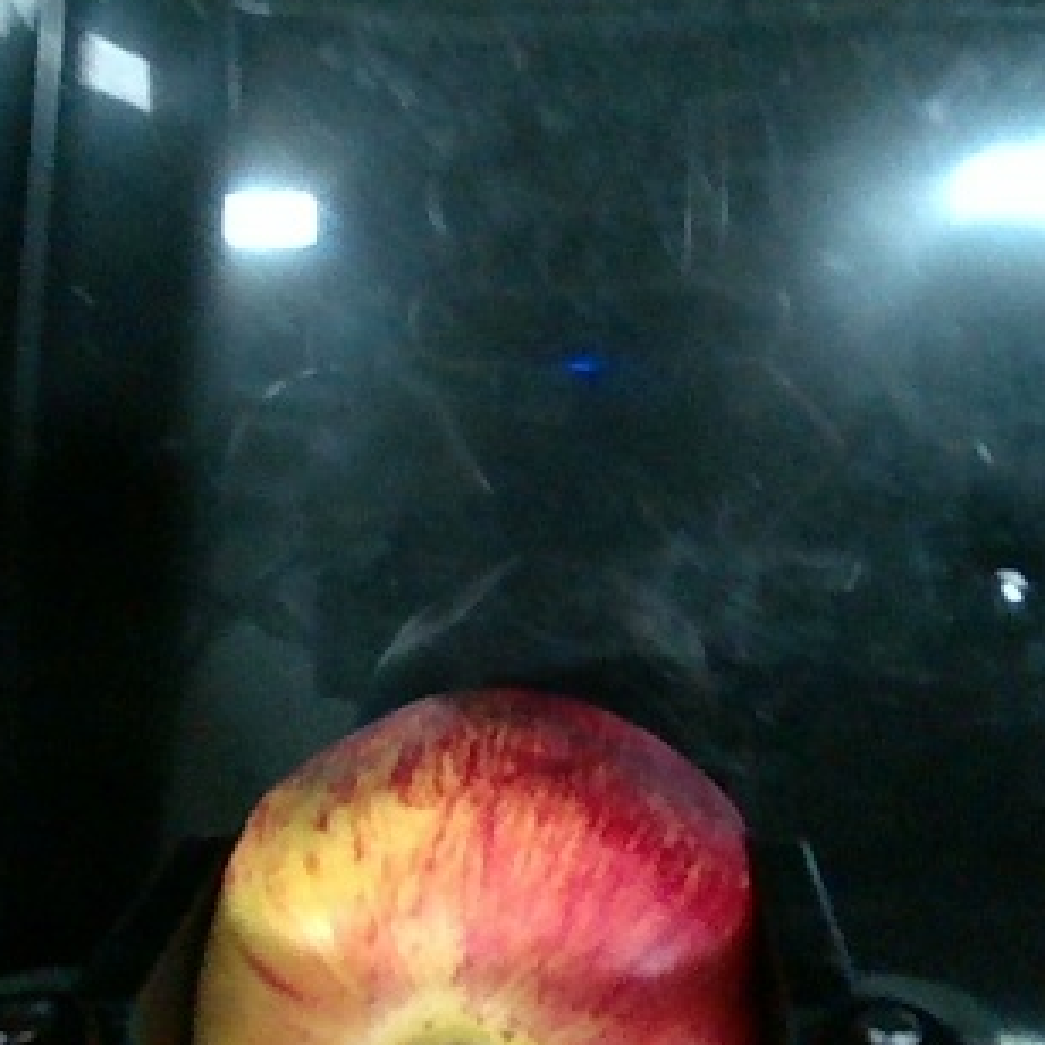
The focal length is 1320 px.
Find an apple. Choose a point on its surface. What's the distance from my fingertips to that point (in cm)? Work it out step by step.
Where the fingertips would meet: pixel (489, 952), depth ~ 16.4 cm
Apple: pixel (474, 1033), depth ~ 12.9 cm
Ahead = object depth - fingertip depth = 12.9 - 16.4 = -3.5 cm
Right of the fingertips ~ 0.1 cm
Down from the fingertips ~ -0.5 cm
Distance = sqrt(ahead**2 + right**2 + down**2) = sqrt((-3.5)**2 + 0.1**2 + (-0.5)**2) = 3.5 cm
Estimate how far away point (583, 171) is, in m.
0.19
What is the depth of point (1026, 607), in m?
0.19
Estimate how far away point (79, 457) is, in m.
0.20
